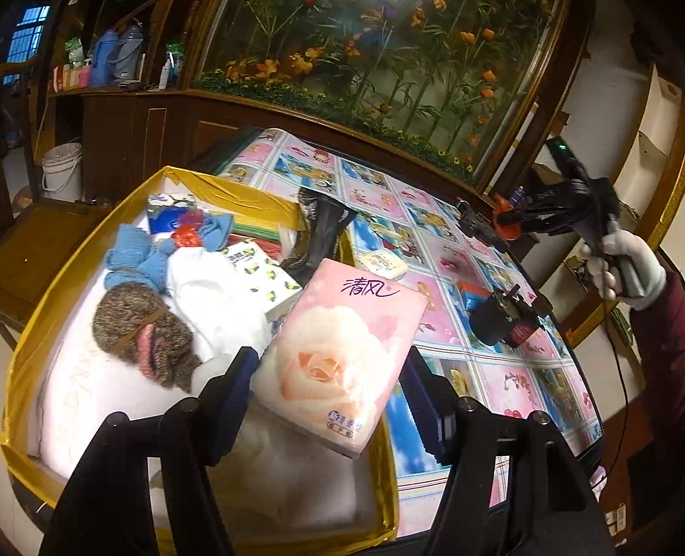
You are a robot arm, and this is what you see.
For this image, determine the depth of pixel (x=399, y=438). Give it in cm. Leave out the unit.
19.0
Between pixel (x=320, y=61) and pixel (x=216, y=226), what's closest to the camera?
pixel (x=216, y=226)
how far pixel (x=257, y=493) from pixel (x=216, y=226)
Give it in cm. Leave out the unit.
20.2
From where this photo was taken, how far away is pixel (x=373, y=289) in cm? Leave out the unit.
11.1
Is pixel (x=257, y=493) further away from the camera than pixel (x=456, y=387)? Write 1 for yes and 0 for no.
0
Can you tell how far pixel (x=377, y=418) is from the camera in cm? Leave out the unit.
8.7
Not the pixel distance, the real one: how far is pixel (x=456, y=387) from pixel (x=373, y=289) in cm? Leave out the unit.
21.2
